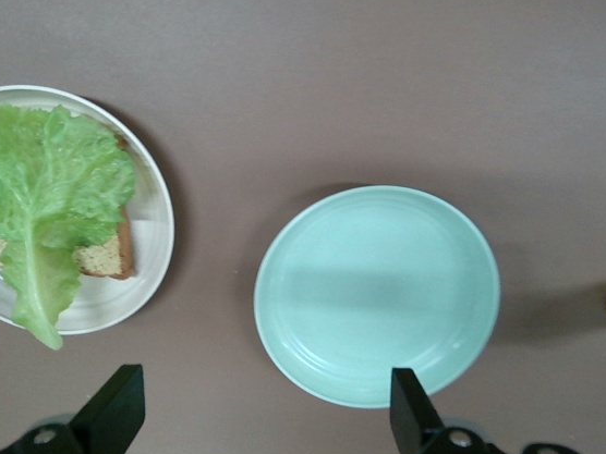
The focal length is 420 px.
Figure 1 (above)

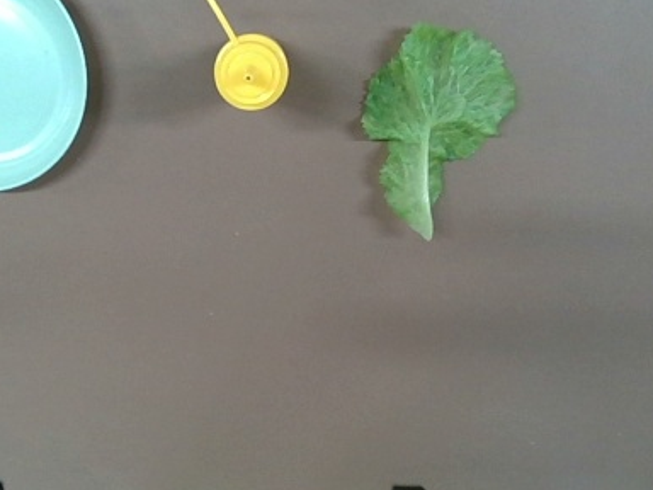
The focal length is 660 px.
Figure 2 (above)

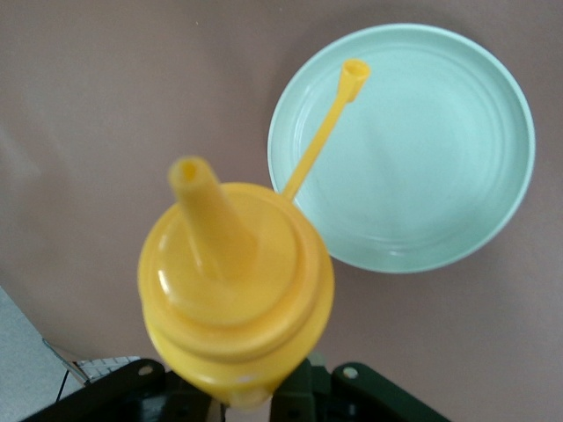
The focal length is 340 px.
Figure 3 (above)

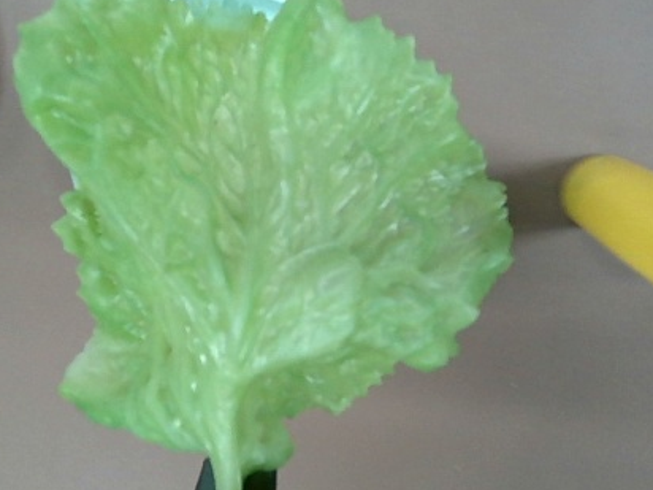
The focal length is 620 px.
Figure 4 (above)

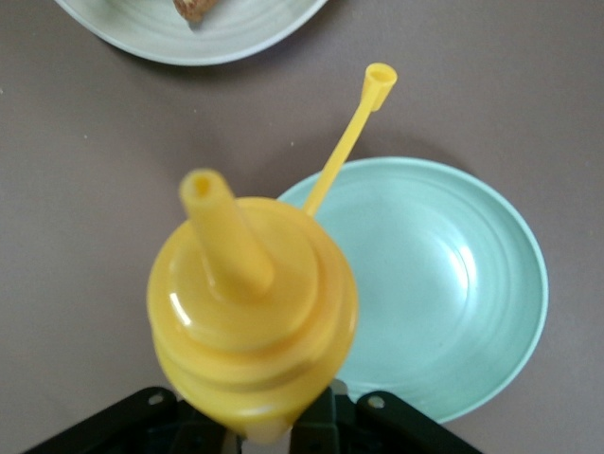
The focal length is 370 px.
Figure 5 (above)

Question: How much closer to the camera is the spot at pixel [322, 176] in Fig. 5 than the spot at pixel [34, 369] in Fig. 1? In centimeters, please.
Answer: 24.3 centimetres

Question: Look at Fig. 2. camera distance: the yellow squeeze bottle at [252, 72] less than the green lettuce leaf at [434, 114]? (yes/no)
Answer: Yes

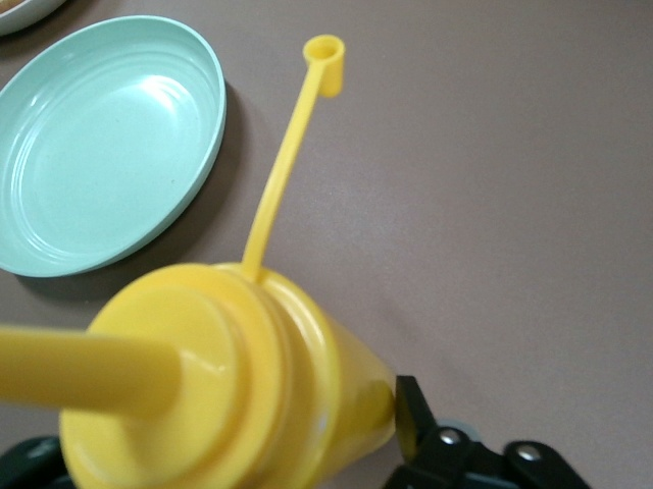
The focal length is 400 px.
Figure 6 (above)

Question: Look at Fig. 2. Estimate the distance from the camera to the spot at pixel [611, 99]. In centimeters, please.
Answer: Roughly 58.3 centimetres

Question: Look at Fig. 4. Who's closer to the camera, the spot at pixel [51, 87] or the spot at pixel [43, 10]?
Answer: The spot at pixel [51, 87]

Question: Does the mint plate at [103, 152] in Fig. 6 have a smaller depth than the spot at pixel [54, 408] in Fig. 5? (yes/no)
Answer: Yes

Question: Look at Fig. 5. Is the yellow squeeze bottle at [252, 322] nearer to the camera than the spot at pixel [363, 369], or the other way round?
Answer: The yellow squeeze bottle at [252, 322]

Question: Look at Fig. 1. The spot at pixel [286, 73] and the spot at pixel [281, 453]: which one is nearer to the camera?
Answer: The spot at pixel [286, 73]

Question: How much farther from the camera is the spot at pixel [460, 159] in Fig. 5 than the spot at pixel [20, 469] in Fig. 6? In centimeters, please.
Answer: 13.2 centimetres

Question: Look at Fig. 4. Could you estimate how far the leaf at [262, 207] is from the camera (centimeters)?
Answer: Roughly 13.5 centimetres

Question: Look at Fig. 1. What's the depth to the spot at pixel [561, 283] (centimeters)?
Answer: Roughly 37.2 centimetres

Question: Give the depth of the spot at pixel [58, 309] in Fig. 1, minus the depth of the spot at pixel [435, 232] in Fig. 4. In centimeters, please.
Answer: 17.0 centimetres

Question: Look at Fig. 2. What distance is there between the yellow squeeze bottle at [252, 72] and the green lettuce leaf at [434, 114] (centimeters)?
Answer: Roughly 20.0 centimetres

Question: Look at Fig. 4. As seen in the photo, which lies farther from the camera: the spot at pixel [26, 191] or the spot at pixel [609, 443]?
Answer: The spot at pixel [609, 443]

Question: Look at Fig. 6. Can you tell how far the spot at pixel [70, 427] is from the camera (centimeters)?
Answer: Roughly 6.3 centimetres

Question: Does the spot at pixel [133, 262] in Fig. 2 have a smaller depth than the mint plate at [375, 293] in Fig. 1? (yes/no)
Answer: No

